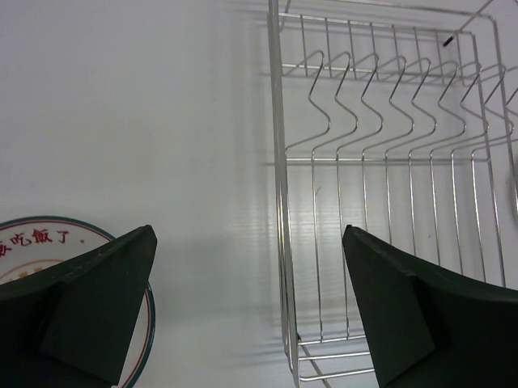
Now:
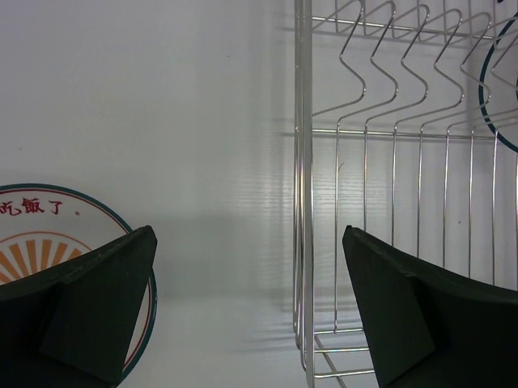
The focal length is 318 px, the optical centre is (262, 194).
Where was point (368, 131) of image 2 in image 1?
[339, 158]
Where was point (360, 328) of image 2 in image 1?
[345, 337]
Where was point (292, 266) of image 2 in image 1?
[279, 282]
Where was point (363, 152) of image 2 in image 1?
[336, 177]
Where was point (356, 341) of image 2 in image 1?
[341, 349]
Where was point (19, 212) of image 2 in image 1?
[29, 242]
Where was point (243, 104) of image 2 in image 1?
[228, 140]
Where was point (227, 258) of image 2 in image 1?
[219, 277]
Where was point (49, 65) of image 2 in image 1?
[59, 113]
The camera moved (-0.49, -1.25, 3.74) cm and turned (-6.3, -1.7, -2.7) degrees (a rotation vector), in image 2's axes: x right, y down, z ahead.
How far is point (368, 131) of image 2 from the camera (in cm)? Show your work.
Match in image 1: (339, 158)
Lens distortion: small
Corrected for the turn = (339, 158) rotated by (6.3, 1.7, 2.7) degrees = (353, 126)
Disparity in x = 353 - 368 = -15 px
Pixels from centre = 353 - 262 = 91 px
Depth = (focal length * move right - pixels from centre * move ahead) / disparity = (318 * (-0.49) - 91 * 3.74) / (-15) = (-155.82 - 340.34) / (-15) = -496.16 / (-15) = 33.1 cm
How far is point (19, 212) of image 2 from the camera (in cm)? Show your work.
Match in image 1: (29, 242)
Lens distortion: small
Corrected for the turn = (29, 242) rotated by (6.3, 1.7, 2.7) degrees = (44, 196)
Disparity in x = 44 - 19 = 25 px
Pixels from centre = 44 - 262 = -218 px
Depth = (focal length * move right - pixels from centre * move ahead) / disparity = (318 * (-0.49) - (-218) * 3.74) / 25 = (-155.82 - (-815.32)) / 25 = 659.5 / 25 = 26.4 cm
